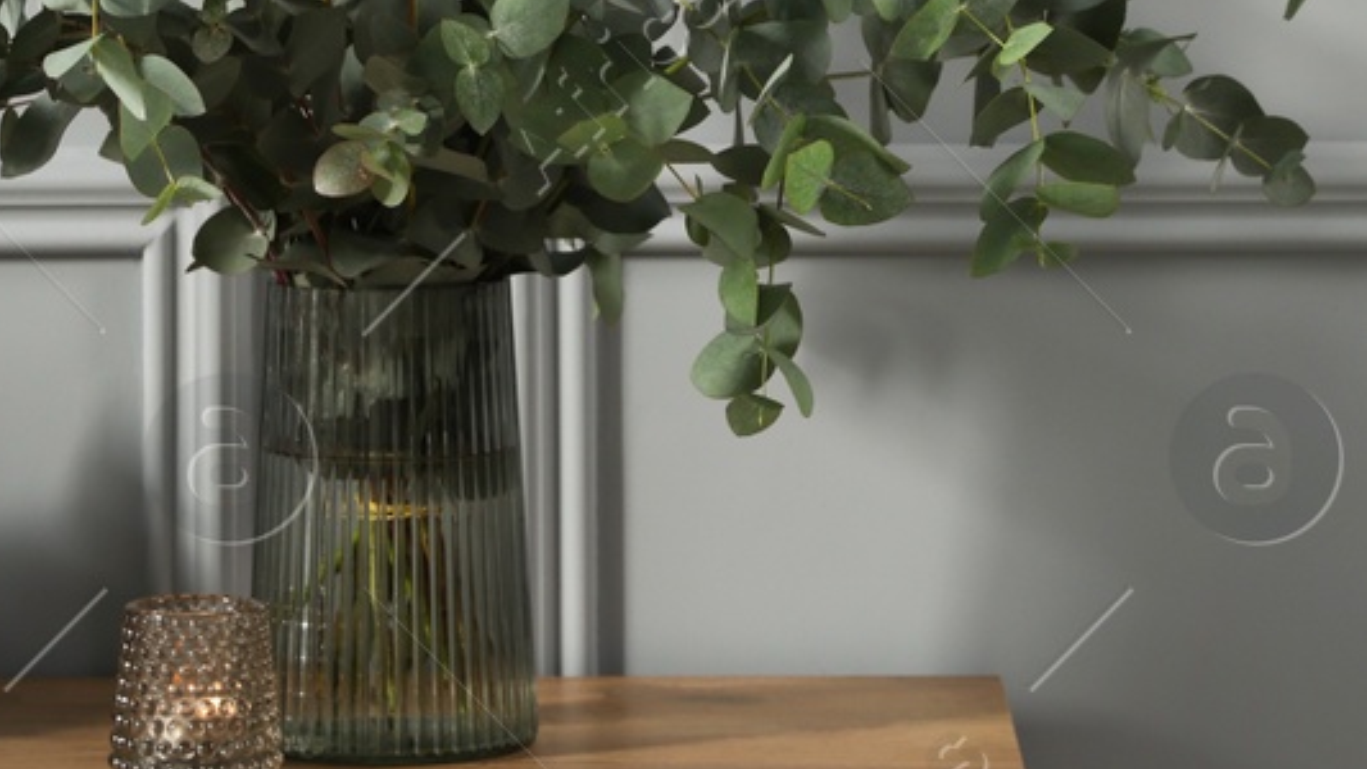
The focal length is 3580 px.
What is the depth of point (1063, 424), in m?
1.722
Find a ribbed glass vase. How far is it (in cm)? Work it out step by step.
Position in the image: (396, 521)
Opposite edges: (375, 290), (414, 762)
Span in the image = sqrt((414 - 375)**2 + (762 - 290)**2) = 474 px
Real span ~ 20.0 cm
Distance from the camera = focal length * real span / span in the image = 3580 * 20.0 / 474 = 151.1 cm
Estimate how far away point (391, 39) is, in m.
1.496
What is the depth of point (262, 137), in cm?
149.0
